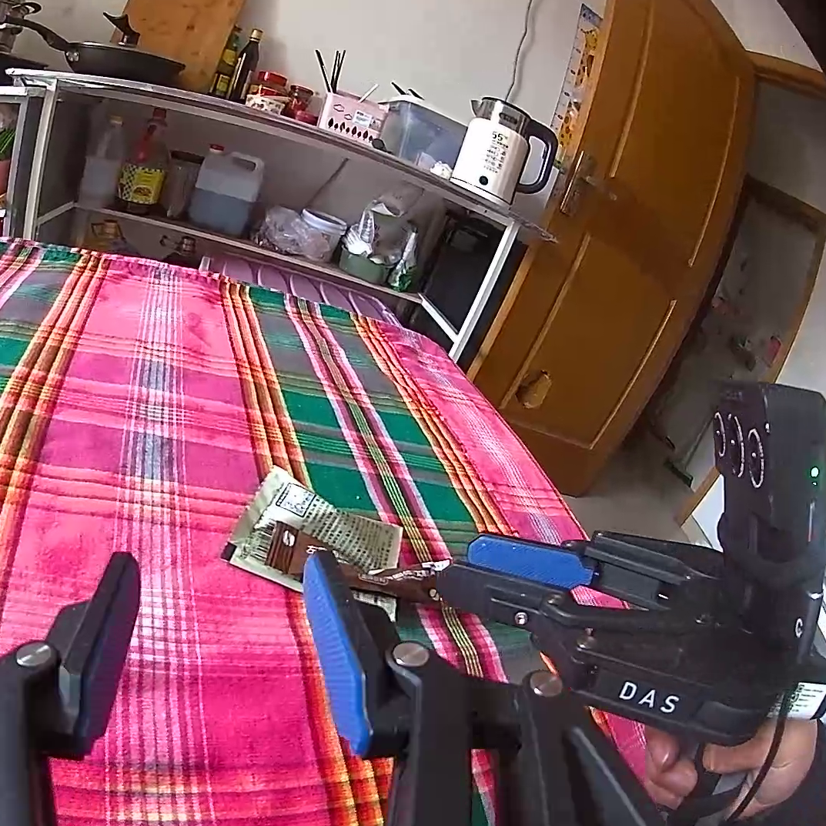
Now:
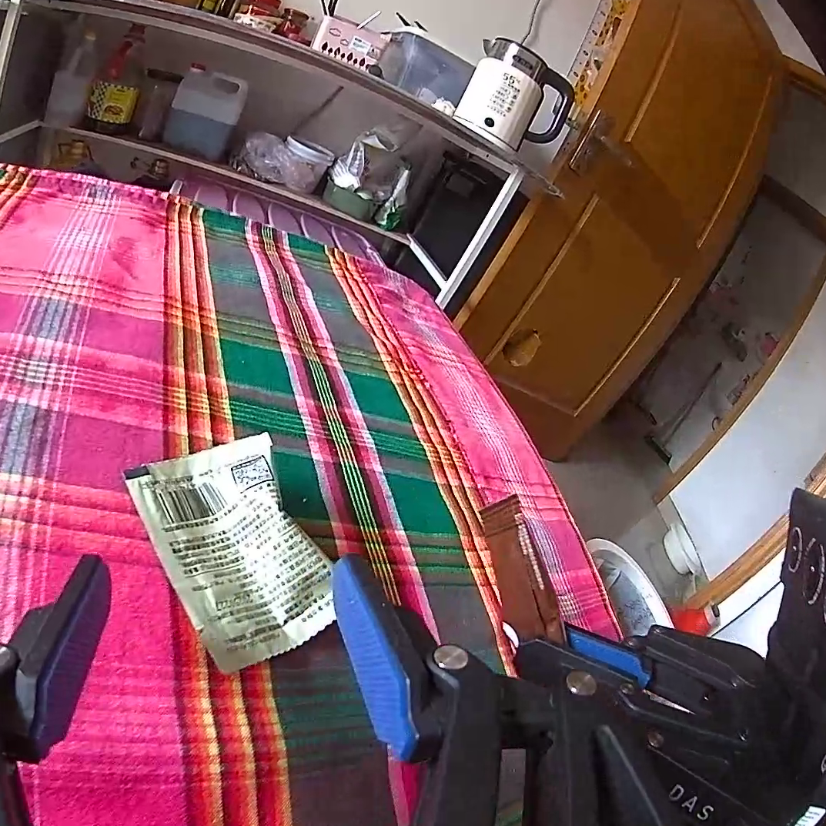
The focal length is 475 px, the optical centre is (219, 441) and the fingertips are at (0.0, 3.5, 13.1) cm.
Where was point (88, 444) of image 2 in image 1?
[203, 461]
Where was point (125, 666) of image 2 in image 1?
[252, 598]
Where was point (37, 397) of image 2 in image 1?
[159, 430]
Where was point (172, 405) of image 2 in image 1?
[256, 436]
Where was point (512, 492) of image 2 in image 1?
[517, 494]
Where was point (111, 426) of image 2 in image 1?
[216, 449]
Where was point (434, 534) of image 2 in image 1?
[455, 521]
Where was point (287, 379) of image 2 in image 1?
[334, 417]
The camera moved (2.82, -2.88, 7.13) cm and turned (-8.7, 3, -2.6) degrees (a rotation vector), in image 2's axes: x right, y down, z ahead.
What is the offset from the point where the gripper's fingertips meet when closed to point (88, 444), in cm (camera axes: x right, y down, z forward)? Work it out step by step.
Match in image 1: (203, 461)
Lens distortion: small
Without the rotation = (203, 461) rotated by (8.7, -3, 2.6) degrees = (179, 387)
Disparity in x = 179 - 88 = 91 px
Pixels from centre = 179 - 219 = -40 px
Depth = (focal length * move right - pixels from centre * move ahead) / disparity = (475 * 2.82 - (-40) * 7.13) / 91 = (1339.5 - (-285.2)) / 91 = 1624.7 / 91 = 17.9 cm
Right of the camera = (x - centre x) * depth / focal length = (88 - 219) * 17.9 / 475 = -4.9 cm
Down from the camera = (y - centre y) * depth / focal length = (444 - 441) * 17.9 / 475 = 0.1 cm
From the fingertips = (right, down, depth) - fingertips = (-4.9, 0.1, 17.9) - (0.0, 3.5, 13.1) = (-4.9, -3.4, 4.8) cm
Would closing now pinch that exact spot? no
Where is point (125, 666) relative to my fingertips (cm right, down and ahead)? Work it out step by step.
Match in image 1: (252, 598)
Lens distortion: too large to triangulate
Depth by eye: about 12.4 cm
Right of the camera: about -2.7 cm
Down from the camera: about 6.5 cm
From the fingertips = (right, down, depth) - fingertips = (-2.7, 6.5, 12.4) - (0.0, 3.5, 13.1) = (-2.7, 3.0, -0.7) cm
Would closing now pinch that exact spot? no
